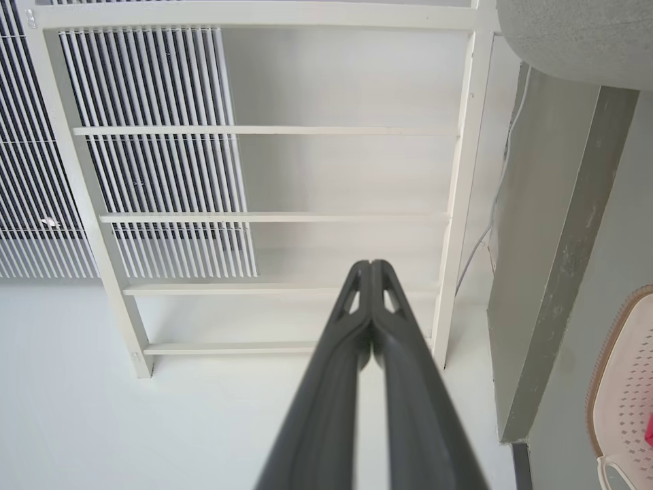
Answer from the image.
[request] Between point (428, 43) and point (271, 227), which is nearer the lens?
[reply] Point (428, 43).
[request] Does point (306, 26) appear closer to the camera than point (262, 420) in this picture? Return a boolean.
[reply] True
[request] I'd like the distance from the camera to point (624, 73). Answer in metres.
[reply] 0.212 metres.
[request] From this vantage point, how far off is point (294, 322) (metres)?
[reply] 1.024 metres.
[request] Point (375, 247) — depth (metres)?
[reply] 1.066 metres.
